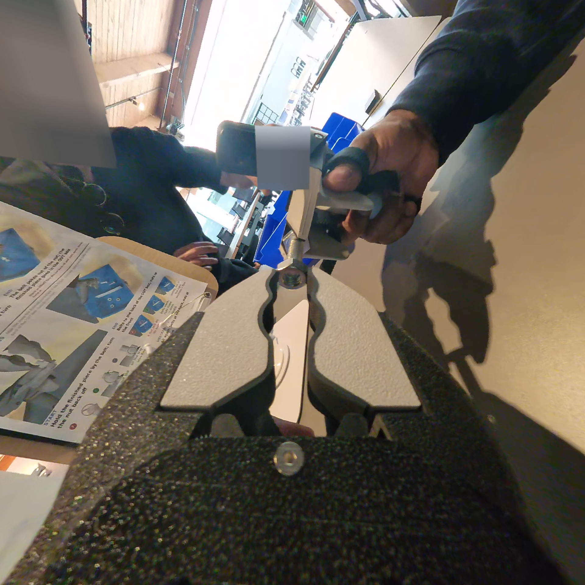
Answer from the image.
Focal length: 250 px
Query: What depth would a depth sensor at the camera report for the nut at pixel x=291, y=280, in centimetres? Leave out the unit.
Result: 13.9
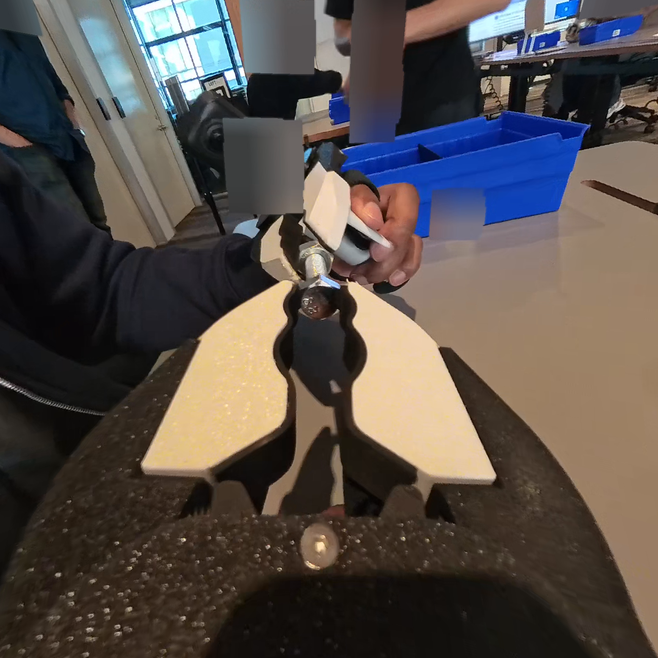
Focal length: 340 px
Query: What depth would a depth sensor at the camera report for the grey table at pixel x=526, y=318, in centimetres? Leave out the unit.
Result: 31.0
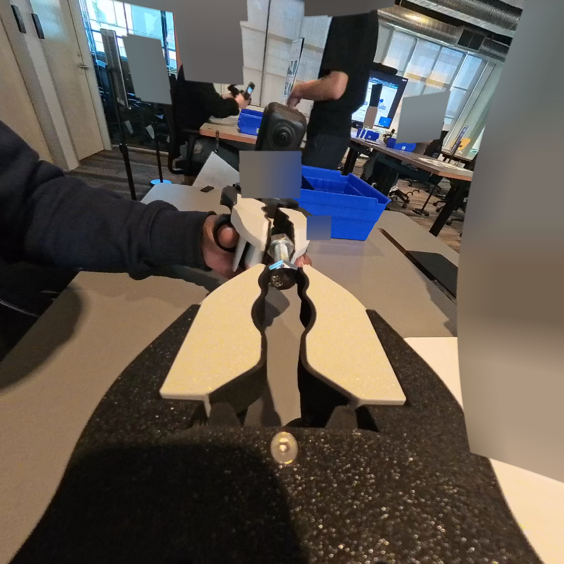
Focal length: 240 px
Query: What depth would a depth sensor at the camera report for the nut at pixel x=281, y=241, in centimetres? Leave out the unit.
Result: 15.9
